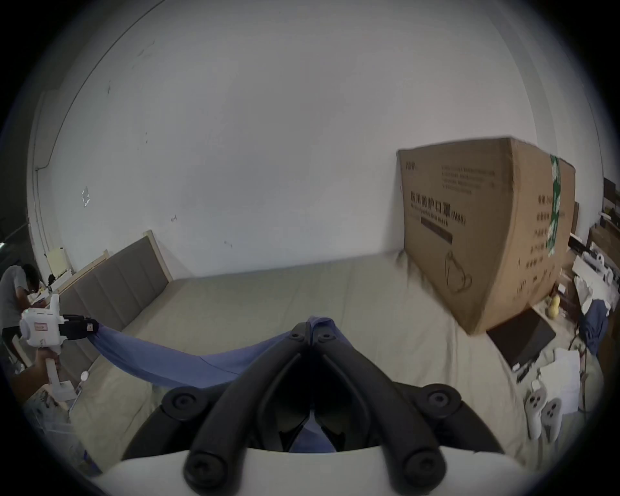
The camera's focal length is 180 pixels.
Question: Find which of pixel (252, 250) and pixel (290, 121) lies farther from the camera.
Answer: pixel (252, 250)

Question: how far apart pixel (321, 190) and pixel (196, 299)
In cm, please. Just the number.
Answer: 84.9

Question: camera distance: pixel (405, 161) less than pixel (173, 201)?
Answer: yep

